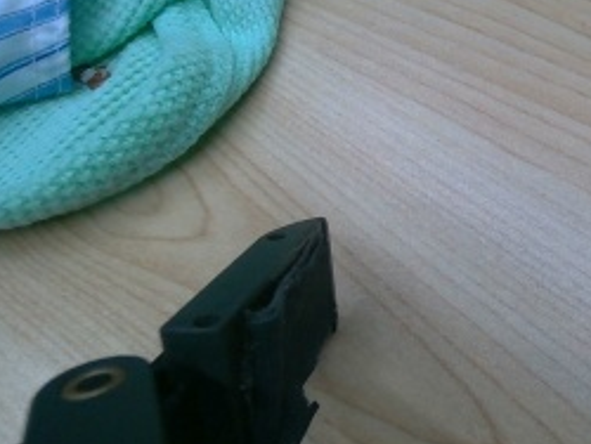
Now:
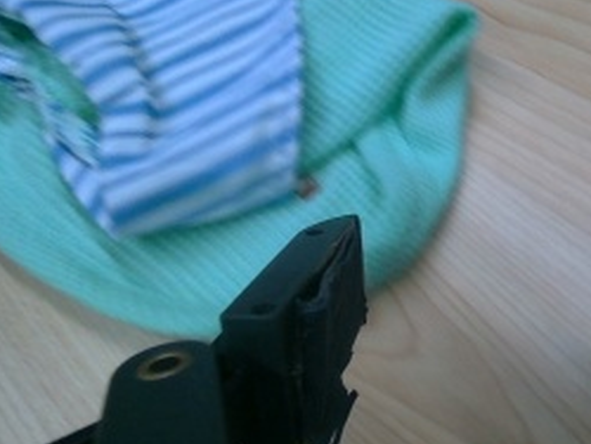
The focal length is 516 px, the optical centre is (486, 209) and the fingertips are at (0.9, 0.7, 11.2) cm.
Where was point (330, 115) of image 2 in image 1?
out of view
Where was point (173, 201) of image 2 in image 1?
out of view
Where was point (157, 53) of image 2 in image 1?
out of view
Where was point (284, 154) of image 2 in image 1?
[52, 32]
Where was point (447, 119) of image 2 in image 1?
out of view
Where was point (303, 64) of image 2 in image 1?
out of view
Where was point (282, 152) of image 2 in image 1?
[49, 29]
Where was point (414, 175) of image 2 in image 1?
[217, 52]
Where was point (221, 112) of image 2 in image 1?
out of view
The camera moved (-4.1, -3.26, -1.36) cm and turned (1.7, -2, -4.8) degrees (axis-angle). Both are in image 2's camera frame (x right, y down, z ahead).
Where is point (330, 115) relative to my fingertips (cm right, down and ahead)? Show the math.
In image 1: out of view, so can't triangulate
Depth by eye: about 15.3 cm
Right of the camera = (x - centre x) * depth / focal length = (330 - 486) * 15.3 / 516 = -4.6 cm
Down from the camera = (y - centre y) * depth / focal length = (115 - 209) * 15.3 / 516 = -2.8 cm
From the fingertips = (right, down, depth) - fingertips = (-4.6, -2.8, 15.3) - (0.9, 0.7, 11.2) = (-5.5, -3.5, 4.1) cm
Is that point where the fingertips would close? no
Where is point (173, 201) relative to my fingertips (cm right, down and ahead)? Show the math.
In image 1: out of view, so can't triangulate
Depth by eye: about 13.3 cm
Right of the camera = (x - centre x) * depth / focal length = (173 - 486) * 13.3 / 516 = -8.1 cm
Down from the camera = (y - centre y) * depth / focal length = (201 - 209) * 13.3 / 516 = -0.2 cm
From the fingertips = (right, down, depth) - fingertips = (-8.1, -0.2, 13.3) - (0.9, 0.7, 11.2) = (-9.0, -0.9, 2.1) cm
Is that point where the fingertips would close? no
